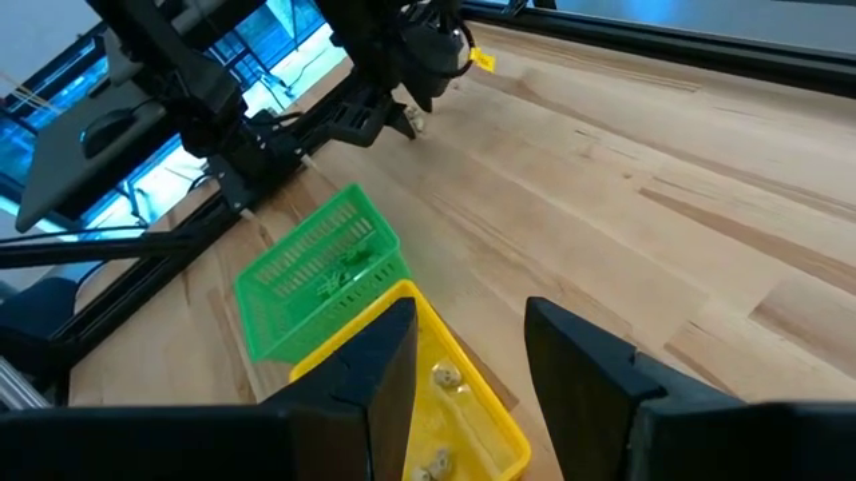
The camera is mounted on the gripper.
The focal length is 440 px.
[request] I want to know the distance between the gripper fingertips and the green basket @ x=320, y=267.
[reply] 35.4cm
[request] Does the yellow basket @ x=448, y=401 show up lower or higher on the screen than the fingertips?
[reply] Lower
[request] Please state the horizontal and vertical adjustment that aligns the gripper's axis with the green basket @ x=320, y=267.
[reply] Left 12.9cm, down 12.5cm
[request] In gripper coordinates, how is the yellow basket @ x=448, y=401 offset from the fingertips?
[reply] Left 0.2cm, down 16.1cm, forward 15.4cm
